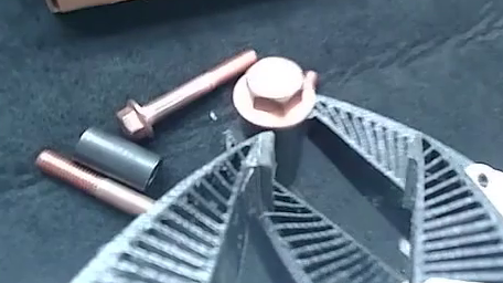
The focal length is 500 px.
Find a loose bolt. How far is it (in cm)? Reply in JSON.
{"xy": [188, 94], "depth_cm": 23.5}
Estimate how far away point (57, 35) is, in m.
0.237
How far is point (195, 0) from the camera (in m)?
0.268
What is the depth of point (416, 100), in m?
0.290
